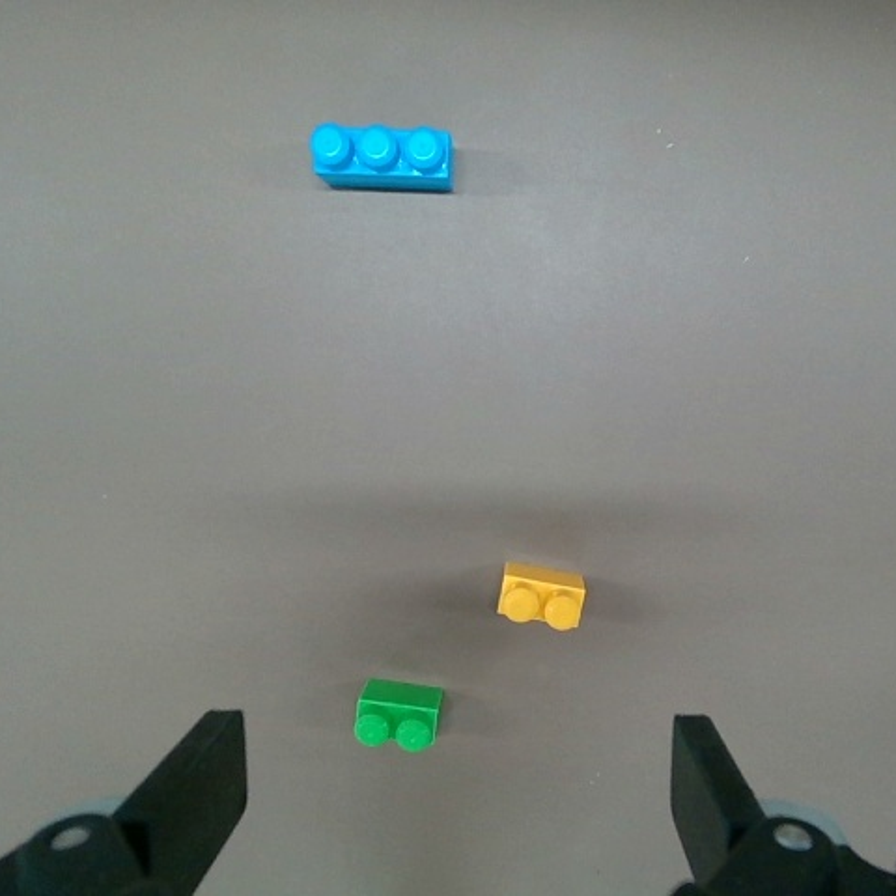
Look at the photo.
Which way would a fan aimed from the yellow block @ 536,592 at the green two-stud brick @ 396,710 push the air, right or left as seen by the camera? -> Left.
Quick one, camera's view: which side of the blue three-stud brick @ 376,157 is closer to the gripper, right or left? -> Right.
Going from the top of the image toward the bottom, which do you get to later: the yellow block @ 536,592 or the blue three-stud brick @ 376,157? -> The yellow block.
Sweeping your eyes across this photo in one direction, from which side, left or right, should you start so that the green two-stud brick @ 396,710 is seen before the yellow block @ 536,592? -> Left.
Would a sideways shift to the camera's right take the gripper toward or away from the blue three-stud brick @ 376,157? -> Away from.
